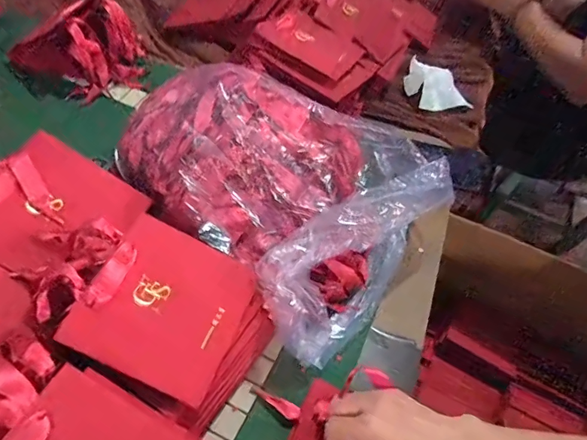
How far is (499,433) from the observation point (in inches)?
15.27

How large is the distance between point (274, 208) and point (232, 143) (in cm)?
8.9

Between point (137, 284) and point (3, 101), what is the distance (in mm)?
481

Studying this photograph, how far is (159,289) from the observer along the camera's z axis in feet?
1.34

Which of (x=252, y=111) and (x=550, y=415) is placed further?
(x=550, y=415)

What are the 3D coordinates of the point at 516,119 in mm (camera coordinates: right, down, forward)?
(492, -221, 946)

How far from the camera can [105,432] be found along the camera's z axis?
33.8 cm

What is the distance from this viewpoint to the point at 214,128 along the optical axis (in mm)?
491

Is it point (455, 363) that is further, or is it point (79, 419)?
point (455, 363)

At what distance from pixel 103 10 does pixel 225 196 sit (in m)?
0.43

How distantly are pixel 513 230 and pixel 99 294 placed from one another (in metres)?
1.12

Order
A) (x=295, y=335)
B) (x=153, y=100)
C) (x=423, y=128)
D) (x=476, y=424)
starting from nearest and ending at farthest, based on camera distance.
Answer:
(x=476, y=424) < (x=295, y=335) < (x=153, y=100) < (x=423, y=128)

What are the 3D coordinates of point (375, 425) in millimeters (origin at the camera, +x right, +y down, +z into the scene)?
(73, 183, 381)

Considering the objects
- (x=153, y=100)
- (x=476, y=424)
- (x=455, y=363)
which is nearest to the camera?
(x=476, y=424)

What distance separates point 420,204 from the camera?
0.48 m

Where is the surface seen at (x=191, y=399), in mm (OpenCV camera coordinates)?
(-91, 160, 382)

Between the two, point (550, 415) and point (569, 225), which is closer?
point (550, 415)

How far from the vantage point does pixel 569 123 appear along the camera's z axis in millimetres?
892

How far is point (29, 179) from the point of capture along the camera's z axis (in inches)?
17.39

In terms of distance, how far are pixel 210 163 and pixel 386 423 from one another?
31.6 cm

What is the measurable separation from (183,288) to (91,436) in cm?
14.1

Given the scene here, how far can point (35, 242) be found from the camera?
1.421 ft

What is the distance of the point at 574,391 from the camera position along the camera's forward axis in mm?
770
